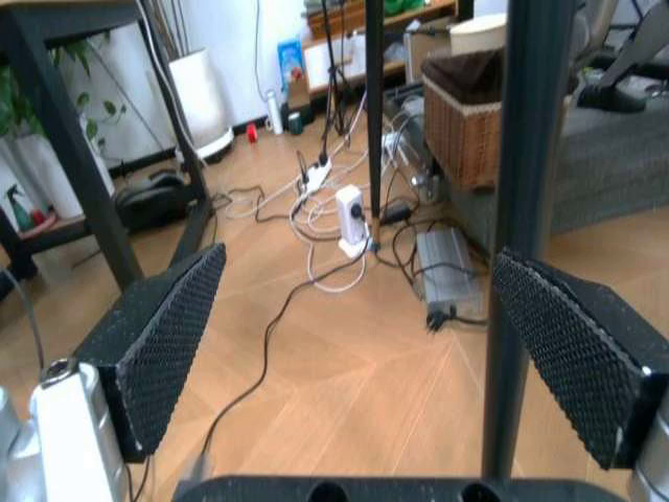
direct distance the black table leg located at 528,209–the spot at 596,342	24.5cm.
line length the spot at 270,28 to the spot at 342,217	168.0cm.
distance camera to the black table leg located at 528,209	29.2cm.
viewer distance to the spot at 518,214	29.5cm.
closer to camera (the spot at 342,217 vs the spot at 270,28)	The spot at 342,217.
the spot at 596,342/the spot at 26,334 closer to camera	The spot at 596,342.
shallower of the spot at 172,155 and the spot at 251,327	The spot at 251,327.
